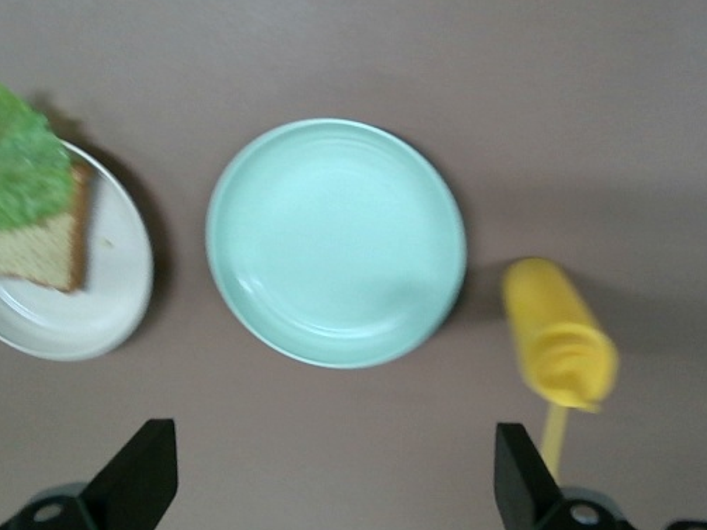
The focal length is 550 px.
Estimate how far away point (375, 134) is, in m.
0.39
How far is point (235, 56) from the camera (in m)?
0.42
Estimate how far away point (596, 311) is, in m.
0.43
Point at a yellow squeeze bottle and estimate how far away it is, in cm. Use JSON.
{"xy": [565, 353], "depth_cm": 28.7}
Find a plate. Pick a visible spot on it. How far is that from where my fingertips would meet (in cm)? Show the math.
Where the fingertips would meet: pixel (341, 435), depth: about 16.4 cm
Plate: pixel (335, 228), depth: about 43.4 cm
Forward = object depth - fingertip depth = 43.4 - 16.4 = 27.0 cm
Right of the fingertips: about -2.3 cm
Down from the fingertips: about -6.6 cm
Distance = sqrt(forward^2 + right^2 + down^2) = sqrt(27.0^2 + (-2.3)^2 + (-6.6)^2) = 27.9 cm
